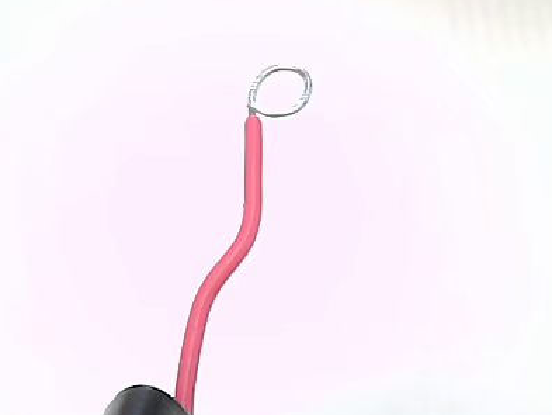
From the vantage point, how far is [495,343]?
0.810ft

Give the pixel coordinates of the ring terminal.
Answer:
(280, 92)

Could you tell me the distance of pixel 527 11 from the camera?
295mm

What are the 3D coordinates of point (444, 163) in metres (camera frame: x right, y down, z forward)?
(0.048, -0.012, 0.273)

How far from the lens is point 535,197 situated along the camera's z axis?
265 millimetres

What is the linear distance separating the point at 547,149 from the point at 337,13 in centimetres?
7.9

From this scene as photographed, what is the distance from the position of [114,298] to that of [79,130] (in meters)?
0.06

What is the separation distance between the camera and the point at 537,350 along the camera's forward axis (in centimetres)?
24.5

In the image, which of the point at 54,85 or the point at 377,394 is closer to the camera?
the point at 377,394

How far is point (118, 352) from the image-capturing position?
0.838ft

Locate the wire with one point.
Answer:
[224,259]

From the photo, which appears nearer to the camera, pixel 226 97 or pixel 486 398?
pixel 486 398

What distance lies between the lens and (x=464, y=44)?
29.1 centimetres

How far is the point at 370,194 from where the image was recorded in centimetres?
27.0

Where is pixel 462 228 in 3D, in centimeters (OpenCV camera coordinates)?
(5.1, 0.6, 26.3)

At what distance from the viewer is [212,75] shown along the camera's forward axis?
0.964ft

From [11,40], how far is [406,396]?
0.17 m

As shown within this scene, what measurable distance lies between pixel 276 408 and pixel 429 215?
2.68 inches
